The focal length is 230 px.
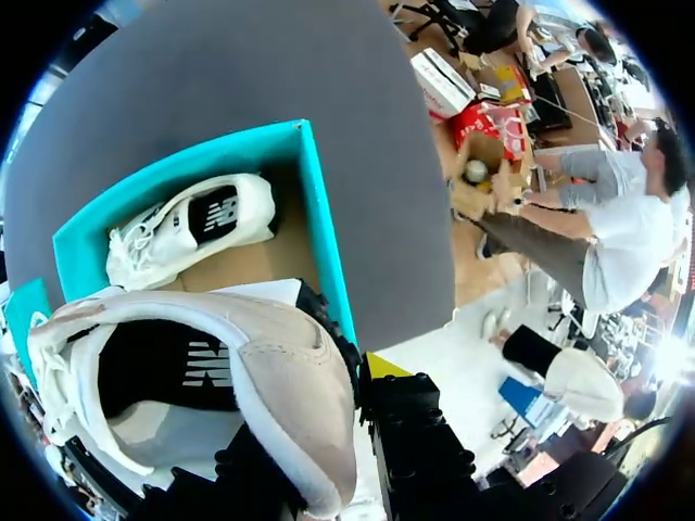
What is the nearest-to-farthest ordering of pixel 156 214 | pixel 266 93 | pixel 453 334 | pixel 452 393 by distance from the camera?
pixel 156 214
pixel 266 93
pixel 453 334
pixel 452 393

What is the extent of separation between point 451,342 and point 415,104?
1566mm

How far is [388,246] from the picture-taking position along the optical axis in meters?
0.35

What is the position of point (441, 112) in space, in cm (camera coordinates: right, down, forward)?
(52.9, -84.8, 98.0)

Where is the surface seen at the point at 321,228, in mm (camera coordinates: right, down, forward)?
(-20, -33, 198)

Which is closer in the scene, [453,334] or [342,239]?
[342,239]

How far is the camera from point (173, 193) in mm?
234

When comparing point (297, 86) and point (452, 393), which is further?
point (452, 393)

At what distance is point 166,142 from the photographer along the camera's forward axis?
236 mm

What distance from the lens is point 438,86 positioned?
2.743 ft

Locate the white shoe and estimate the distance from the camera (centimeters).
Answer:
(190,223), 19.6 centimeters

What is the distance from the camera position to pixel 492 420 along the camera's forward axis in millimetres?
2073

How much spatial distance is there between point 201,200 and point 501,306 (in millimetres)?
1987

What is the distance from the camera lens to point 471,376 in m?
1.64

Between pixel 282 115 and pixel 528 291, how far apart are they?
2.24 metres

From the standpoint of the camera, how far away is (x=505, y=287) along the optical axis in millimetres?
1506

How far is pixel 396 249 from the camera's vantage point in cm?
35.9

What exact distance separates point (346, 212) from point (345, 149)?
0.314 feet
